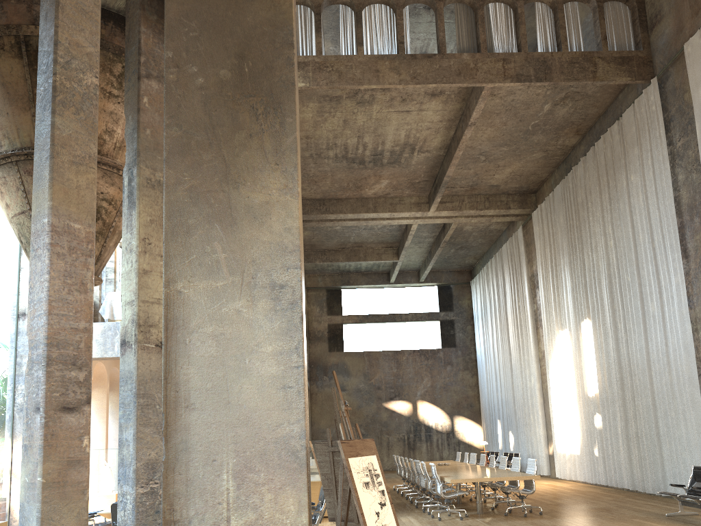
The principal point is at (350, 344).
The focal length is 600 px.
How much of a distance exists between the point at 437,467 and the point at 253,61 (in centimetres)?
1141

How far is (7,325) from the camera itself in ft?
84.9

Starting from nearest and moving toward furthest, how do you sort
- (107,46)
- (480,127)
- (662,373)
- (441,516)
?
(107,46) < (441,516) < (662,373) < (480,127)

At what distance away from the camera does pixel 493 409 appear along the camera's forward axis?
25.6 meters

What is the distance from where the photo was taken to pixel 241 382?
15.2 feet

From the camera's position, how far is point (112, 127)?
705cm

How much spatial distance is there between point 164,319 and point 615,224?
1266cm

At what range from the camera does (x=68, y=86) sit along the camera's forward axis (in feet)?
13.9

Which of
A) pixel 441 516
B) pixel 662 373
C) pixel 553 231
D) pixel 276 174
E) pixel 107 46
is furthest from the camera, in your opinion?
pixel 553 231

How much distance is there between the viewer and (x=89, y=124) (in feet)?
14.1

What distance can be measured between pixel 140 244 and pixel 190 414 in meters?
2.19

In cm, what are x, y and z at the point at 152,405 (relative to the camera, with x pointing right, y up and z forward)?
(-190, -59, 578)

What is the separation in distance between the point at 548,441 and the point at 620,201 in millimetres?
8639

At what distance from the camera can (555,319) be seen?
18.3 meters

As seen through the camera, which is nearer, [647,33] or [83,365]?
[83,365]

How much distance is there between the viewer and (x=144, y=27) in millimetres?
6300

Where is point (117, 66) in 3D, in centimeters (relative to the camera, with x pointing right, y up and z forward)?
(-266, 318, 688)

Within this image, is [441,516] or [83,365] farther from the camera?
[441,516]

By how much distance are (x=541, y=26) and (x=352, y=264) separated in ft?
49.3

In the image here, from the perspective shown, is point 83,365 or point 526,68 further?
point 526,68

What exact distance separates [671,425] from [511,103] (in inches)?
324

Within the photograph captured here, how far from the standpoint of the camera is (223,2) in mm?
5141

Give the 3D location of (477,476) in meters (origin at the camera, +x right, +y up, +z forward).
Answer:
(2.34, -2.43, 11.07)
